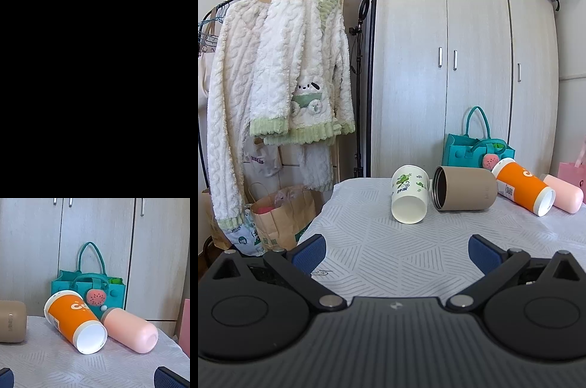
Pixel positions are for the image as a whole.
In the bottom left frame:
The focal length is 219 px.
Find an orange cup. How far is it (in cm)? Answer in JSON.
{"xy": [75, 325], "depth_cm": 36.6}
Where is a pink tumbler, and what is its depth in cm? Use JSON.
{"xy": [130, 331], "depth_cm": 38.7}
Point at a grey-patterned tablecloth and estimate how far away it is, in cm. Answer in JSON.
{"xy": [51, 380], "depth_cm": 28.9}
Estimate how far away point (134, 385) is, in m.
0.294
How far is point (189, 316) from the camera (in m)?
0.939
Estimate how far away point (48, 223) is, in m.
0.925
